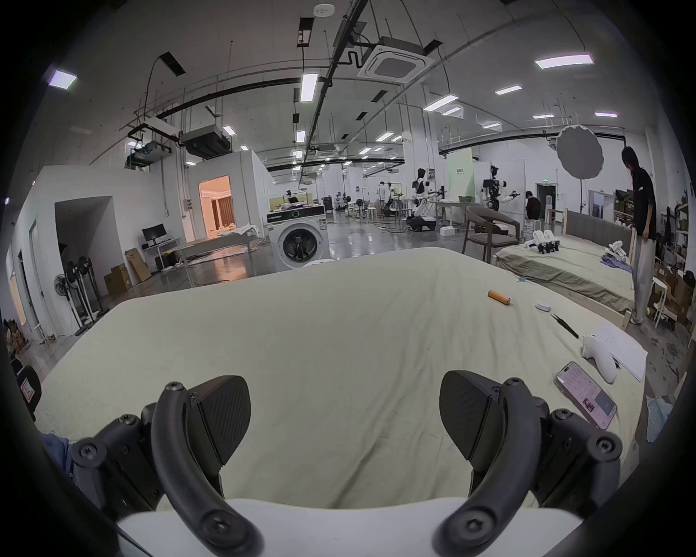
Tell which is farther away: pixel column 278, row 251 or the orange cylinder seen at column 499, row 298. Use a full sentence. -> In this photo, of pixel column 278, row 251 and the orange cylinder seen at column 499, row 298, the more distant one is pixel column 278, row 251.
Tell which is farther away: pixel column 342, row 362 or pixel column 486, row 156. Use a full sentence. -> In this photo, of pixel column 342, row 362 and pixel column 486, row 156, the more distant one is pixel column 486, row 156.
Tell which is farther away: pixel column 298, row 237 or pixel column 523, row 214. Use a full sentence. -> In this photo, of pixel column 298, row 237 and pixel column 523, row 214, the more distant one is pixel column 523, row 214.
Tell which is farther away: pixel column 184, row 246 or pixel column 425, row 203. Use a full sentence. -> In this photo, of pixel column 184, row 246 and pixel column 425, row 203, the more distant one is pixel column 425, row 203.
